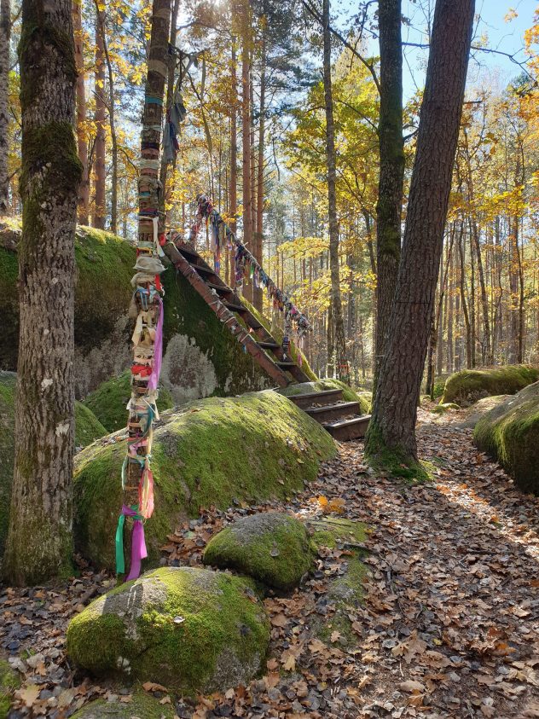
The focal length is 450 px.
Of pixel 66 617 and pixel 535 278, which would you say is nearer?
pixel 66 617

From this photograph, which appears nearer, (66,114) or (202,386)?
(66,114)

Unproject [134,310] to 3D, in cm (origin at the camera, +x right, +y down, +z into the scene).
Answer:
(-97, -35, 323)

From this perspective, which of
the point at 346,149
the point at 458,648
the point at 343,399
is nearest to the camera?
the point at 458,648

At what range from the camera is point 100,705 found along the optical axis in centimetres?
229

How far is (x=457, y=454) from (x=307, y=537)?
4706mm

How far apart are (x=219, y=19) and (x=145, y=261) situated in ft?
33.7

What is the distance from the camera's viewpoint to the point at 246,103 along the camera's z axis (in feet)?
48.0

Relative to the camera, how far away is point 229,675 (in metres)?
2.65

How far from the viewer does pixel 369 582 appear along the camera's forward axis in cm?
368

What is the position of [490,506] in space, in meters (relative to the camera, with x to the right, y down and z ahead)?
(2.69, 1.78, 5.46)

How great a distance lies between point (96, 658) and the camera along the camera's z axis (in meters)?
2.54

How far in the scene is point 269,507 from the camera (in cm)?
480

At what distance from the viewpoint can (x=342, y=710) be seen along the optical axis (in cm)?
260

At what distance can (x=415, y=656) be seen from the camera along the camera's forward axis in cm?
298

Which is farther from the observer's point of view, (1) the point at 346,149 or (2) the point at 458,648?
(1) the point at 346,149

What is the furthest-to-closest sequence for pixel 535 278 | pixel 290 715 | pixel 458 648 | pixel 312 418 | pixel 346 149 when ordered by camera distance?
pixel 535 278, pixel 346 149, pixel 312 418, pixel 458 648, pixel 290 715

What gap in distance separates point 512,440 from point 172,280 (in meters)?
6.37

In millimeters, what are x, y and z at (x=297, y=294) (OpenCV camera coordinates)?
(1065, -2490, 17266)

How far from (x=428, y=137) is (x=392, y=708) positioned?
630cm

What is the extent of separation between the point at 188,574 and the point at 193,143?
56.0 ft

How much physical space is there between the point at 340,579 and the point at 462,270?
16.7m

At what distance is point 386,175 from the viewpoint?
7.62 m
